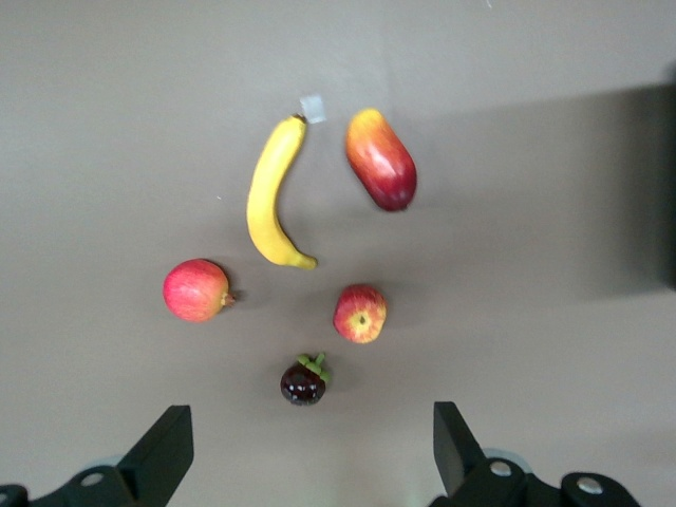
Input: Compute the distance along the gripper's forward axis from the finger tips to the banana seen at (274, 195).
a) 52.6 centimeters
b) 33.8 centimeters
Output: b
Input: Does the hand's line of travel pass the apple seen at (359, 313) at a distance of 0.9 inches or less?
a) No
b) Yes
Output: a
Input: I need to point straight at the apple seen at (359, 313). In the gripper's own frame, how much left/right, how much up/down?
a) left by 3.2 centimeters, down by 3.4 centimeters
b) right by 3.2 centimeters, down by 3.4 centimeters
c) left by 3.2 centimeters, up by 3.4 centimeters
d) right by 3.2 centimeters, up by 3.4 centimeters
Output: b
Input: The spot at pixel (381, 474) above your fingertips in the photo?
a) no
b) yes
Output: a
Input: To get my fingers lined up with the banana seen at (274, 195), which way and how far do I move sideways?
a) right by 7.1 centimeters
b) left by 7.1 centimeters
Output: b
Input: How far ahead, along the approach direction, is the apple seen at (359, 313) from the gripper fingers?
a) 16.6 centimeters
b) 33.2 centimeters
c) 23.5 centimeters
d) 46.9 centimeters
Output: b
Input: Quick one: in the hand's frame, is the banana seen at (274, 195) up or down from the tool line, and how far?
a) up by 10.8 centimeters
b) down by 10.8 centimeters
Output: a
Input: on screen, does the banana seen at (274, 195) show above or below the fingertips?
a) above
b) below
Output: a
